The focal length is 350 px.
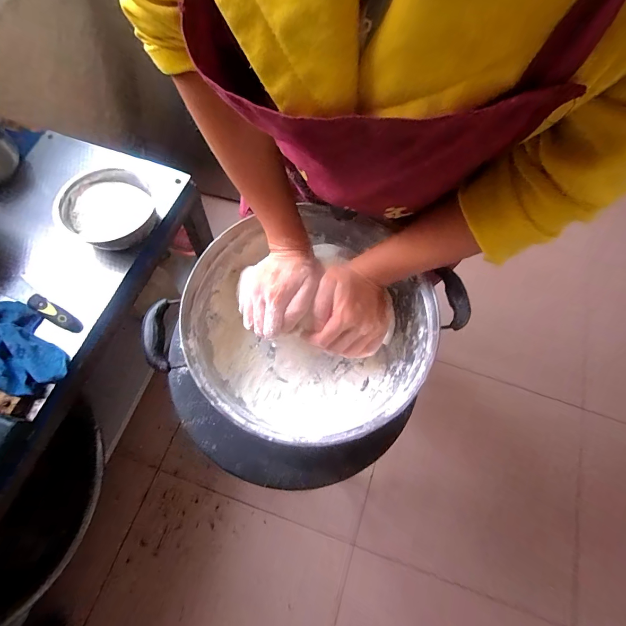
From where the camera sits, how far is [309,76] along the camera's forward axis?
0.544 ft

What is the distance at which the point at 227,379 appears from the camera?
1.351ft

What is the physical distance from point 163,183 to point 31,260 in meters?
0.316

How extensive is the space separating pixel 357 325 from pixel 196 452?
2.803ft

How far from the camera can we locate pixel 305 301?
37.0 centimetres

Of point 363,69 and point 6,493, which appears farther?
point 6,493

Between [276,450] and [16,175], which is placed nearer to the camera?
[276,450]

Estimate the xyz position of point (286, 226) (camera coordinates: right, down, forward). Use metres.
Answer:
(-0.029, -0.092, 0.379)

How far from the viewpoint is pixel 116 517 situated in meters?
0.948

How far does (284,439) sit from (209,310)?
0.605 feet

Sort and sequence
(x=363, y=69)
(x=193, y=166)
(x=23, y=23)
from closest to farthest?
(x=363, y=69) < (x=23, y=23) < (x=193, y=166)

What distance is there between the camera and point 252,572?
3.135 ft

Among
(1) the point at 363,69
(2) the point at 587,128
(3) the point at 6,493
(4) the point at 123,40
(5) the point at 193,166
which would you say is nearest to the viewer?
(1) the point at 363,69

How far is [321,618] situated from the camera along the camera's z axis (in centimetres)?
90.7

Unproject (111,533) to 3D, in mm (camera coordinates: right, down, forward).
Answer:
(-532, 582, 935)

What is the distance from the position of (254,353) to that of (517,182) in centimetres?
32.7

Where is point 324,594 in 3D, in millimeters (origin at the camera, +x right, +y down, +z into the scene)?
(31, 739, 930)

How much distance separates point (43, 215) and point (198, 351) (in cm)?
64.7

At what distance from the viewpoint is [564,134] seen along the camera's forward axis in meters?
0.204

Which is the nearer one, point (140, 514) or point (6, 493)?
point (6, 493)

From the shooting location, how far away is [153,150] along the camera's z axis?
122.4 centimetres

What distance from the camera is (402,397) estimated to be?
361mm

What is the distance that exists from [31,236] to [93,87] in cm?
57.9
